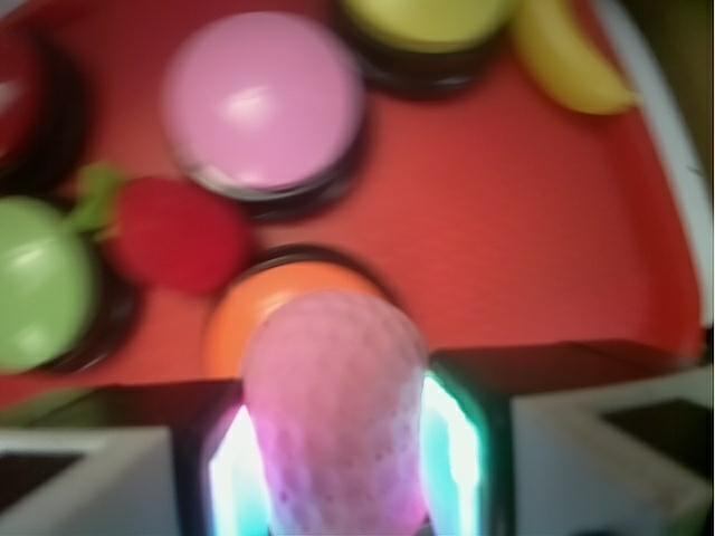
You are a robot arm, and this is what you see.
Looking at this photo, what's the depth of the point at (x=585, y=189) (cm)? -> 17.6 cm
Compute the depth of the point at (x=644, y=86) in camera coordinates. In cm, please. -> 18.2 cm
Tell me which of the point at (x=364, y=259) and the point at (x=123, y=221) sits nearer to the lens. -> The point at (x=123, y=221)
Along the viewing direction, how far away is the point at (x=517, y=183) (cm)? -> 17.5 cm
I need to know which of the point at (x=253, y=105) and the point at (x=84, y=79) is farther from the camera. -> The point at (x=84, y=79)
